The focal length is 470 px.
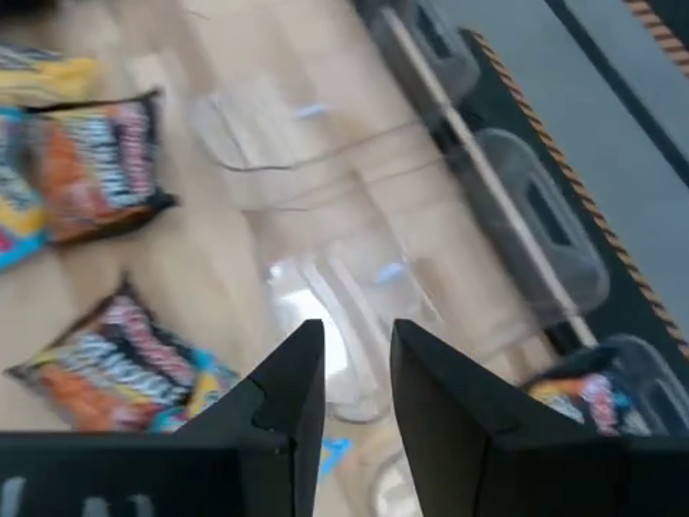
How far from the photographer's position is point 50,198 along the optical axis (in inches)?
15.47

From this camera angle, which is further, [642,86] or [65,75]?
[642,86]

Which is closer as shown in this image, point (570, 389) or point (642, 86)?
point (570, 389)

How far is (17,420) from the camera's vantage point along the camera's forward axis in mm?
366

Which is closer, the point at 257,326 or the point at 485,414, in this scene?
the point at 485,414

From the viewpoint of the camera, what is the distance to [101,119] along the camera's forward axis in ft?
1.36

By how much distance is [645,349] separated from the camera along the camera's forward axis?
0.38m

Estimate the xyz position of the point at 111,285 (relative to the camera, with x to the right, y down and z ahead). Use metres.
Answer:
(-0.216, 0.025, 0.415)

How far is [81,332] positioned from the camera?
1.173 feet

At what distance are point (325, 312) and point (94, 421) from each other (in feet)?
0.70

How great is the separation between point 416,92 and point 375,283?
228 mm

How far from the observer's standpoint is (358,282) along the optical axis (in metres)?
0.46

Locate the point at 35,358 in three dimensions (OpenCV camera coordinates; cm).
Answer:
(-24.7, 8.0, 35.2)

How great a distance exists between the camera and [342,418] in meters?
0.41

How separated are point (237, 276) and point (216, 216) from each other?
0.218ft

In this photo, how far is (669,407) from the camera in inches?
14.81

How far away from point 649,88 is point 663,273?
0.69 meters
